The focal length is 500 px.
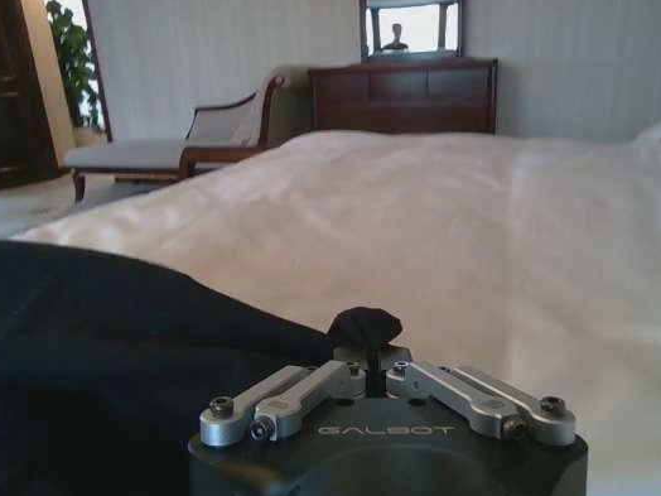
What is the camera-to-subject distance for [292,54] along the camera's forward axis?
358.0cm

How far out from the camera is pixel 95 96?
494.9 cm

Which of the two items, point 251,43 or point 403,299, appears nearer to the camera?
point 403,299

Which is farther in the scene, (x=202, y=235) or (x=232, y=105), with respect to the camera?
(x=232, y=105)

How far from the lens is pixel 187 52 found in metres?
3.858

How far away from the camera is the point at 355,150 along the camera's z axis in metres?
1.171

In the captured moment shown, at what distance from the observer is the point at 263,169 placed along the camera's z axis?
1027 millimetres

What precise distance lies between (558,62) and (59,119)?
4.349 metres

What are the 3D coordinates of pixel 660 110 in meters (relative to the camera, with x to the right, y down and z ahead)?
(2.009, -0.839, 2.914)

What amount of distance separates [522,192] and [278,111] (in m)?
2.560

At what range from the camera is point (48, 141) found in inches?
182.55

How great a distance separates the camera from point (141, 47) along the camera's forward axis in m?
3.980

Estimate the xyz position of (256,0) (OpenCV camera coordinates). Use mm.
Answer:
(-532, -1787, 3541)

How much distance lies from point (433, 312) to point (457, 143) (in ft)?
3.064

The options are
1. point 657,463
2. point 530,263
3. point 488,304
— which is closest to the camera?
point 657,463

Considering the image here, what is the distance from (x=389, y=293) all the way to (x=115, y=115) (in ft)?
14.553

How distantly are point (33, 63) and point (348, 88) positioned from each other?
10.327 ft

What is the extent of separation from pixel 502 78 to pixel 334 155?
2.485 meters

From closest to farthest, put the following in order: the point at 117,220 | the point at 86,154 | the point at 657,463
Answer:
the point at 657,463 < the point at 117,220 < the point at 86,154

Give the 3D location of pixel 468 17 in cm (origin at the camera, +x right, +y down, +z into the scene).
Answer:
(88.6, -148.4, 311.2)

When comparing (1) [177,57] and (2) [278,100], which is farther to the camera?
(1) [177,57]

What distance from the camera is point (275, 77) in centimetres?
291.6

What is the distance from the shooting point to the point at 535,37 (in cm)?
302.1
